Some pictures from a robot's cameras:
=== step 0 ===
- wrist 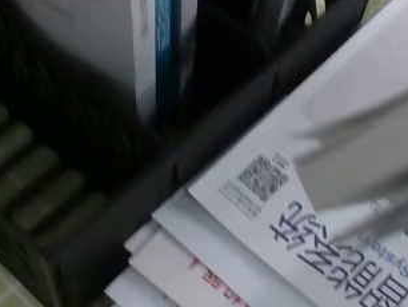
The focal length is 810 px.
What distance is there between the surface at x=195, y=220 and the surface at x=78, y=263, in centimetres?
7 centimetres
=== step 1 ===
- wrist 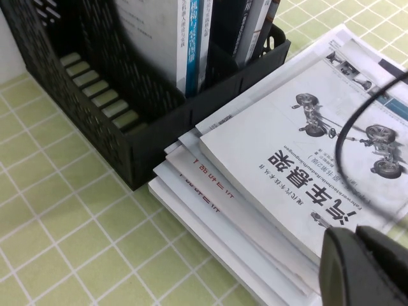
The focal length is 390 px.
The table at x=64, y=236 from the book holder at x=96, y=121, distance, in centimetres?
13 centimetres
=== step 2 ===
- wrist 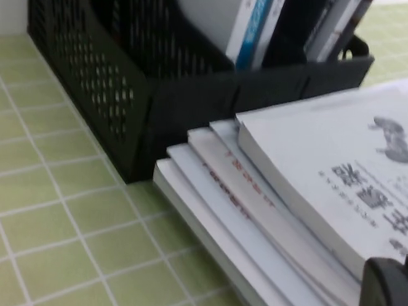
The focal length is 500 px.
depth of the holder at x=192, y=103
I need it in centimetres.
39 centimetres
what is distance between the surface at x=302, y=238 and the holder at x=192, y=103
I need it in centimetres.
13 centimetres
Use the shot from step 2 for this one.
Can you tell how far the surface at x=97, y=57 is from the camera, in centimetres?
42 centimetres
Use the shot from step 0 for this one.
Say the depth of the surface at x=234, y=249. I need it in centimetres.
42 centimetres
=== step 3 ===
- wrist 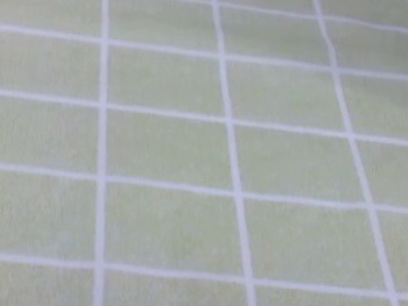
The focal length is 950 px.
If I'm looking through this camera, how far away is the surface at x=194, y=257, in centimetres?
31 centimetres
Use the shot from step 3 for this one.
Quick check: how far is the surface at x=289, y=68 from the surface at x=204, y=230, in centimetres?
11 centimetres
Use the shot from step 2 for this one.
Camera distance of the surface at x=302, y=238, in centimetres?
34 centimetres
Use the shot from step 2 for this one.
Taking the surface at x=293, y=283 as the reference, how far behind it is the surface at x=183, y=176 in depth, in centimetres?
6 centimetres
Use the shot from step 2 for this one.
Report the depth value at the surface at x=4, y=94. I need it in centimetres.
48 centimetres
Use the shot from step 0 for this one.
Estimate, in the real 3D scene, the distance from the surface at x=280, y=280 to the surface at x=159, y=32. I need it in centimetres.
14 centimetres
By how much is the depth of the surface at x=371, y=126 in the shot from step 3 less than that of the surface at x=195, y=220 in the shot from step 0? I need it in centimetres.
6 centimetres
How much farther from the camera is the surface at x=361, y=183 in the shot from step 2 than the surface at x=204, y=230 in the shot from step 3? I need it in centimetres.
6 centimetres
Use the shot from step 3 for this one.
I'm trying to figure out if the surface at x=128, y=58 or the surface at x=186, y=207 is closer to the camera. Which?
The surface at x=186, y=207
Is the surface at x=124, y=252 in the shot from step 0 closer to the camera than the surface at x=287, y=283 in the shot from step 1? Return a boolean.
False
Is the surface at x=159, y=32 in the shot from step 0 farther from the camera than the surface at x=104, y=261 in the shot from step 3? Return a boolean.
True
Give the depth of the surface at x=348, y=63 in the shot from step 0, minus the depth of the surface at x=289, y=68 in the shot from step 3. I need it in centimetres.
8 centimetres
